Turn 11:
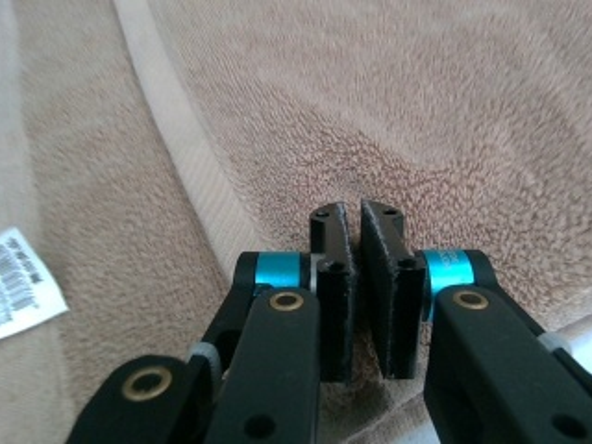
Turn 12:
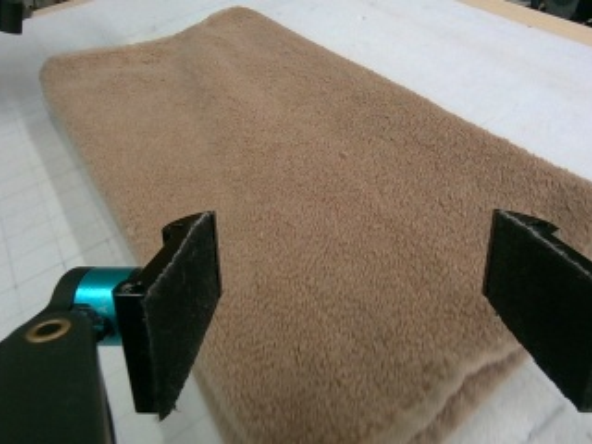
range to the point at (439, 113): 22.0 cm
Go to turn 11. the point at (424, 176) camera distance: 13.6 cm
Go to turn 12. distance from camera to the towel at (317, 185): 20.0 cm
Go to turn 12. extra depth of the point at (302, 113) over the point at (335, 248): 6.9 cm
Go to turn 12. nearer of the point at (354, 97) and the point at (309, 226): the point at (309, 226)
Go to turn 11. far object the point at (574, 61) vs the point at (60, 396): the point at (574, 61)
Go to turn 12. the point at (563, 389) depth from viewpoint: 7.3 cm
